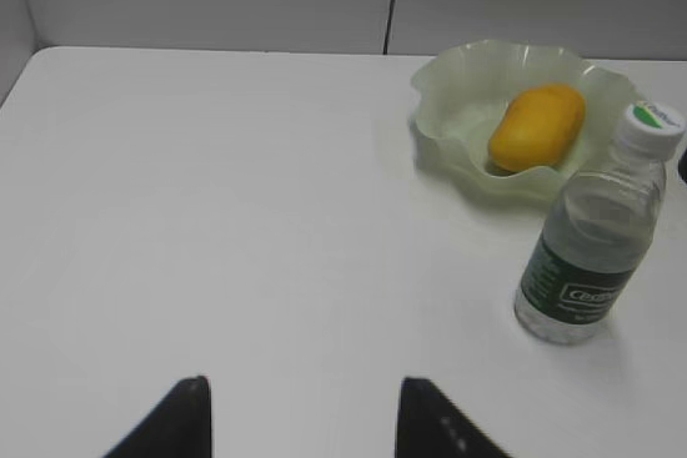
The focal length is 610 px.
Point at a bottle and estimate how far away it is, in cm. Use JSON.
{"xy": [590, 242], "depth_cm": 36.6}
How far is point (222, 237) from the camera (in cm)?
49.8
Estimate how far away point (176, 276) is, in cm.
46.9
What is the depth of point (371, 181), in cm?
55.0
